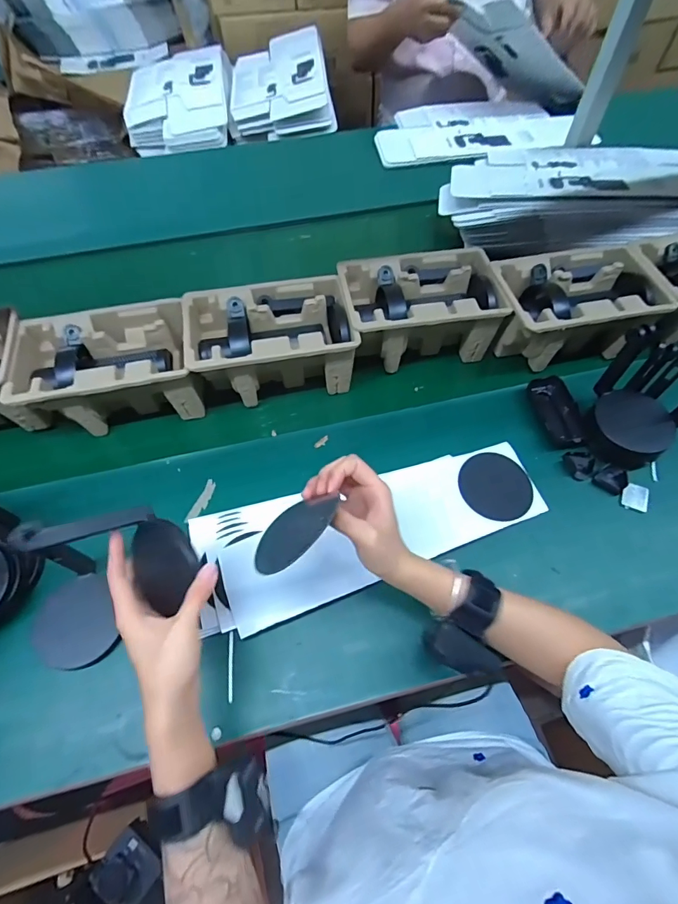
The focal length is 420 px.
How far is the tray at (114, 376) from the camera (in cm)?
58.6
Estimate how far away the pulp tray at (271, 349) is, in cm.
61.2
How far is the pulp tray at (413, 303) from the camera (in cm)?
63.4
